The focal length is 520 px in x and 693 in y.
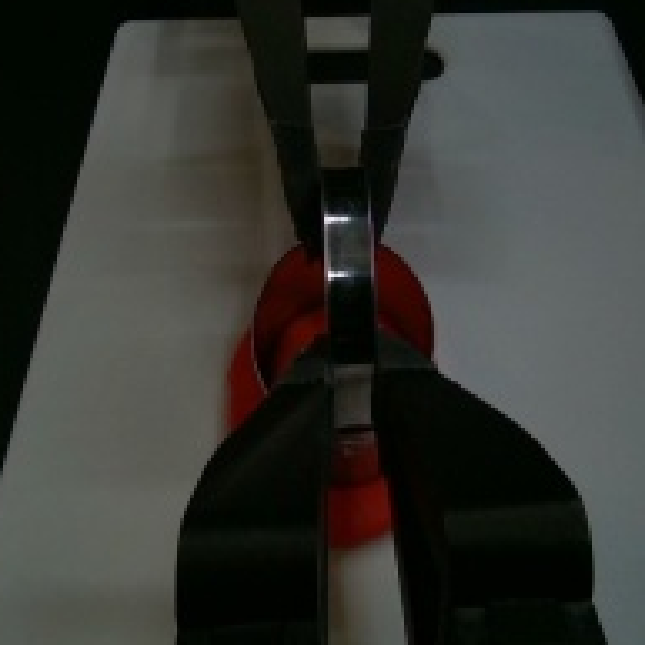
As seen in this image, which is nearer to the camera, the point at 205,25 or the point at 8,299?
the point at 8,299

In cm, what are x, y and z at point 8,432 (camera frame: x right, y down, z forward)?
(-11.9, 3.1, 19.9)

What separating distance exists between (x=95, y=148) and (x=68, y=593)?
0.527ft

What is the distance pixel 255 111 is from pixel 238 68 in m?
0.029

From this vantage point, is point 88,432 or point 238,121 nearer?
point 88,432

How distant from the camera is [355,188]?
0.136m

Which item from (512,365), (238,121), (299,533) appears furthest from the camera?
(238,121)

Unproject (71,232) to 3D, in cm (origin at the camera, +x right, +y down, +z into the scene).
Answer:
(-11.5, -3.1, 23.8)

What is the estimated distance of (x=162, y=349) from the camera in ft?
0.699

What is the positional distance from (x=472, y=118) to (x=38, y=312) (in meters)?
0.217

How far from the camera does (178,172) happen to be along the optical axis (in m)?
0.253

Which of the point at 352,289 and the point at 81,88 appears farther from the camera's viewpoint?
the point at 81,88

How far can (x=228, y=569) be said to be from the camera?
0.071 metres

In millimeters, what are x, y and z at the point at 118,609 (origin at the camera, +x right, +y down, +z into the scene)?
(-67, 71, 173)

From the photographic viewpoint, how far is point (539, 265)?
229 mm

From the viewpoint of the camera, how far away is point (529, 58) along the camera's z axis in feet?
0.937

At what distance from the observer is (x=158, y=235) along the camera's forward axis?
23.7cm

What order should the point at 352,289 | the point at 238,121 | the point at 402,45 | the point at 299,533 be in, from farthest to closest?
the point at 238,121 > the point at 402,45 > the point at 352,289 > the point at 299,533

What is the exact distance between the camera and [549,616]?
0.232ft

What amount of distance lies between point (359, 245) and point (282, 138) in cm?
5.8

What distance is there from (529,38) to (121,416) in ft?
0.858

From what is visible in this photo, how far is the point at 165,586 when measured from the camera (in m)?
0.176

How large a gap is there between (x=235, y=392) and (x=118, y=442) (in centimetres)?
4.6
